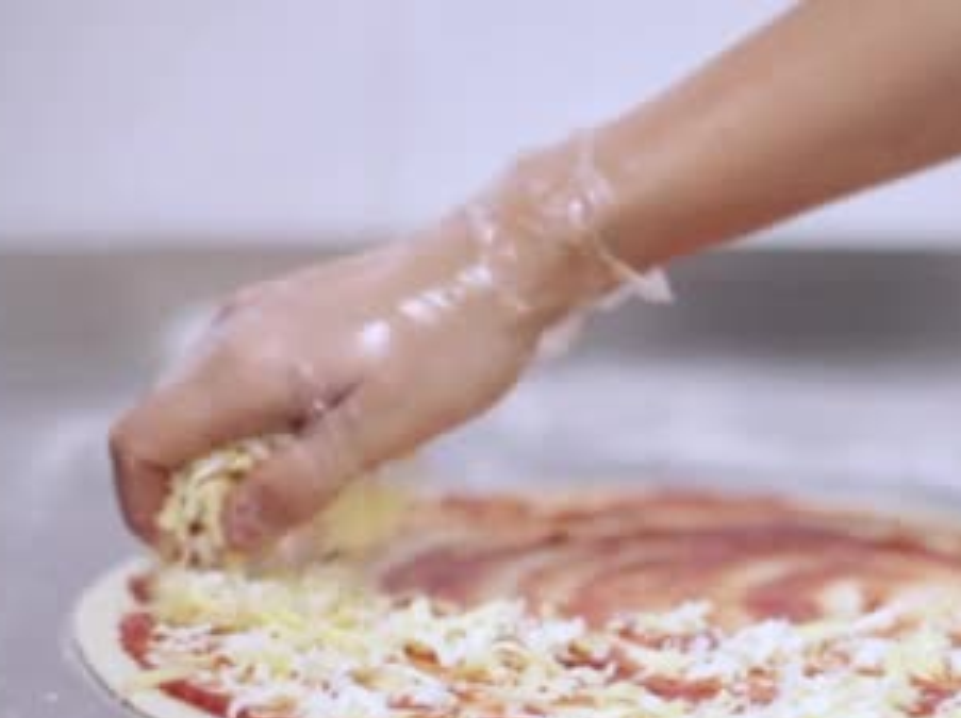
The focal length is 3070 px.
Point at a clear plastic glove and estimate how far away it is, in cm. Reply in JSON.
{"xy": [378, 349], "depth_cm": 92.1}
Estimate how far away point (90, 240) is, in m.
1.354
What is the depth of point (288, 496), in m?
0.933
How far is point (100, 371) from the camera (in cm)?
134.4
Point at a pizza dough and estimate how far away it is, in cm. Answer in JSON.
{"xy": [691, 655], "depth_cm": 90.2}
